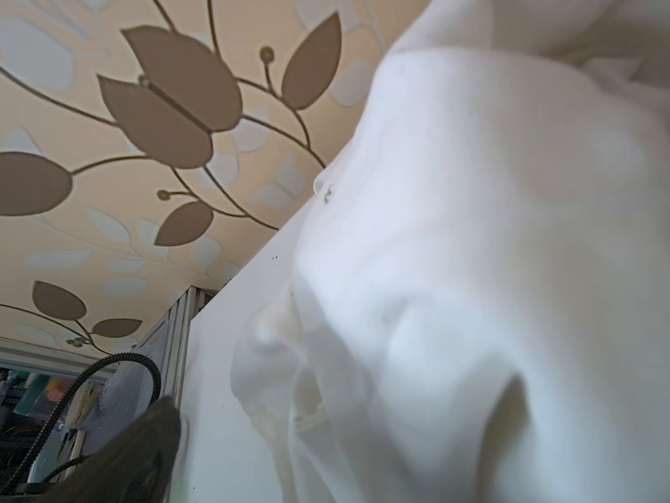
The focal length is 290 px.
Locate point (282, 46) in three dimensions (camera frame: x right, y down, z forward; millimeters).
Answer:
(-64, -232, 347)

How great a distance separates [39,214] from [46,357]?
34.8 centimetres

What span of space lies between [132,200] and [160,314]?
10.50 inches

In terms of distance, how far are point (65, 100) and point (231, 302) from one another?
30.1 centimetres

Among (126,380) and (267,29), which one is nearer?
(267,29)

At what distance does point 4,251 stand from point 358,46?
58.3cm

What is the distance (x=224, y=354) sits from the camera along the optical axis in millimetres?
380

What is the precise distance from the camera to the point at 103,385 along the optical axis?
2.071 ft

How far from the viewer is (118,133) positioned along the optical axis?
0.355 m

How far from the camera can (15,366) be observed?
1.771ft

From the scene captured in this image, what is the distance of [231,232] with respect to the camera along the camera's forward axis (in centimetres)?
50.1

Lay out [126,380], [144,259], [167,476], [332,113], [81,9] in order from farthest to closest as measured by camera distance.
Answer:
[126,380] > [144,259] > [332,113] > [81,9] > [167,476]

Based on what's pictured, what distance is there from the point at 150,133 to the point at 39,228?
229mm

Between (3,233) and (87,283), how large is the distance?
0.426ft

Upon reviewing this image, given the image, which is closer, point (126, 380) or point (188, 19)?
point (188, 19)

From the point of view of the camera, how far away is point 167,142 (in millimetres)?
378

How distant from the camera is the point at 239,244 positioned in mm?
523

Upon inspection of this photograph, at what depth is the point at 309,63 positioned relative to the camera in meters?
0.367

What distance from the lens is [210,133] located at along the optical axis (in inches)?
15.28

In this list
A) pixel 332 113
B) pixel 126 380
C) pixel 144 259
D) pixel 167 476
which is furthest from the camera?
pixel 126 380

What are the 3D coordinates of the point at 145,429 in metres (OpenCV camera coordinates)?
(-0.052, 0.045, 0.078)

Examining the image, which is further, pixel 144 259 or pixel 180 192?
pixel 144 259

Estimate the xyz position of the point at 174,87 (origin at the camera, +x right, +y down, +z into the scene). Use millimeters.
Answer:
(-195, -186, 342)
